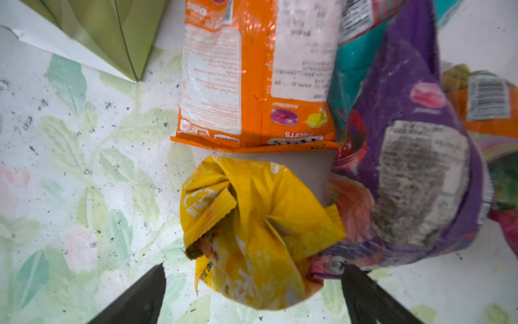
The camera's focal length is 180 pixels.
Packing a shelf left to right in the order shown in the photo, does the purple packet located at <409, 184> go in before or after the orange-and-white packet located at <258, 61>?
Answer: after
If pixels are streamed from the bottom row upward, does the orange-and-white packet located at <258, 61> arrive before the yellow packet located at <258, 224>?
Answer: no
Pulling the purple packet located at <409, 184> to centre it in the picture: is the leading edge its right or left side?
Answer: left
